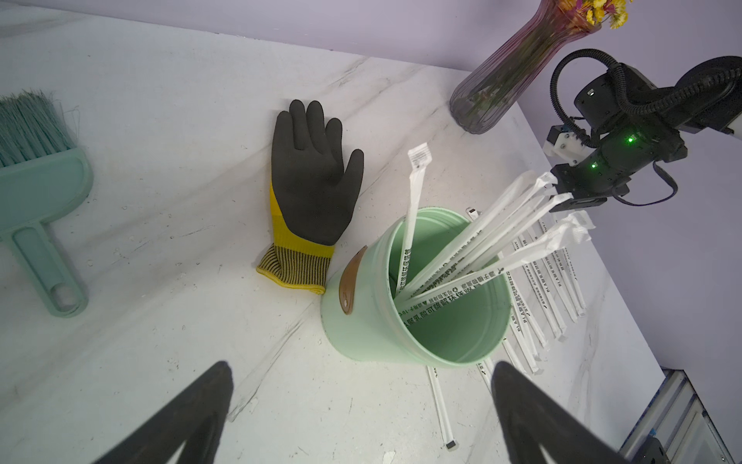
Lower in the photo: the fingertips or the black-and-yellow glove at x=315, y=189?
the fingertips
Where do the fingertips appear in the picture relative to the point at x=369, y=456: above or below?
above
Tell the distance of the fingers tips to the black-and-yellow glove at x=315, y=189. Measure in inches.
9.9 inches
